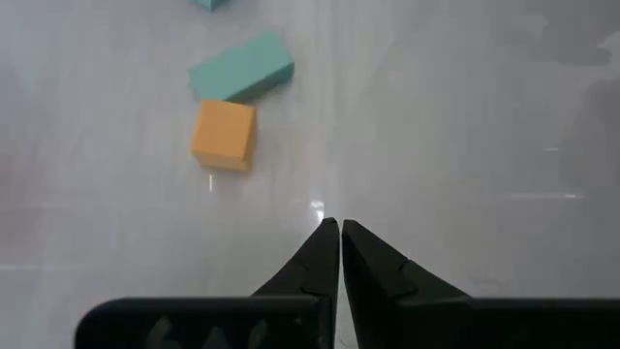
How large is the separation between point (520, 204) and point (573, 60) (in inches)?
5.04

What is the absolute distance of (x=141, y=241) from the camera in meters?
0.175

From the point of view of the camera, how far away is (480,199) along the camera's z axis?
206 millimetres

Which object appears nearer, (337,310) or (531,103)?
(337,310)

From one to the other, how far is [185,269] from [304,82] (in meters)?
0.136

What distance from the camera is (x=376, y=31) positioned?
0.224 metres

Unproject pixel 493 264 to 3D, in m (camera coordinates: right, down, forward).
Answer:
(0.115, 0.055, 0.197)

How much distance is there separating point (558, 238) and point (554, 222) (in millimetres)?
11

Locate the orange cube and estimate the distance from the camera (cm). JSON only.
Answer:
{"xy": [224, 134], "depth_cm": 16.5}

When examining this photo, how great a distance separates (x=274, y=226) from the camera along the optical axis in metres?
0.186

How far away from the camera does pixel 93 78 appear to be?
0.192 m

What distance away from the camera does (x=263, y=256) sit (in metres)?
0.181

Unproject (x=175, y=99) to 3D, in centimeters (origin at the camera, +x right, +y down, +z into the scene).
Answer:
(-8.6, -4.9, 19.5)

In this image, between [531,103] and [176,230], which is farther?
[531,103]

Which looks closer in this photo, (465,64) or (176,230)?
(176,230)

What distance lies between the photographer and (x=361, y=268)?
0.078 meters

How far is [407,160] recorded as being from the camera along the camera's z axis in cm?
20.5

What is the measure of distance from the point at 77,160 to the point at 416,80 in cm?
22.0
